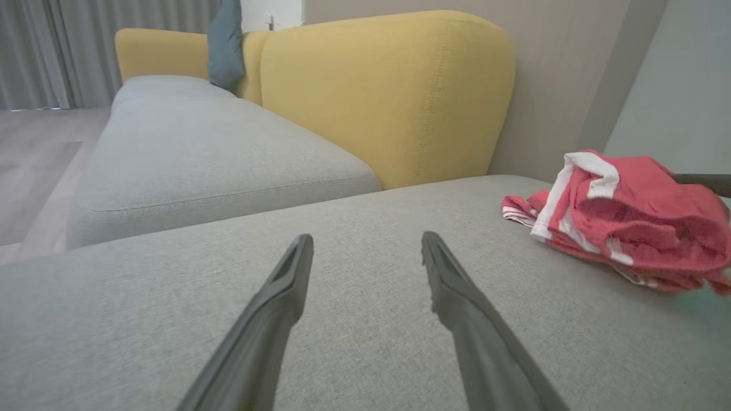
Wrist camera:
- The spot at (182, 51) vs the spot at (88, 325): is the first one farther from the camera?
Options: Yes | No
- Yes
- Depth of the spot at (490, 250) from the viewer?
Options: 284 millimeters | 419 millimeters
- 284 millimeters
- Camera-to-spot at (346, 228) range?
Options: 152 millimeters | 304 millimeters | 76 millimeters | 38 millimeters
- 304 millimeters
- Is it the case that the spot at (272, 100) is closer to the camera than the spot at (476, 76)?
Options: Yes | No
- No
- What is the depth value of the spot at (428, 346)?
Options: 177 millimeters | 81 millimeters | 386 millimeters
- 177 millimeters
- Compute the norm of the vector from the spot at (272, 100) to the spot at (182, 51).
Options: 1478 millimeters | 4274 millimeters | 2514 millimeters
- 1478 millimeters
